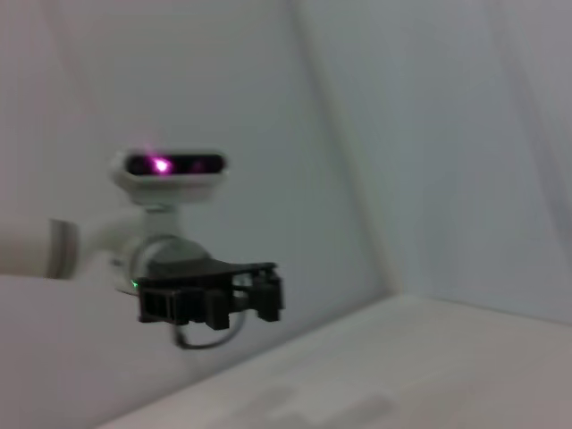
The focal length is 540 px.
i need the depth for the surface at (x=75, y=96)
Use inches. 31.2
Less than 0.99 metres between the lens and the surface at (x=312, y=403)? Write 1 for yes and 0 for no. 1
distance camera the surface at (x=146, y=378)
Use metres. 0.837
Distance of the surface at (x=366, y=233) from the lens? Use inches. 37.0
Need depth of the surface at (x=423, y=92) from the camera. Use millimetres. 701
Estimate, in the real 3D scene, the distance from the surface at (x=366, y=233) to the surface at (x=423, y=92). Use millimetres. 307
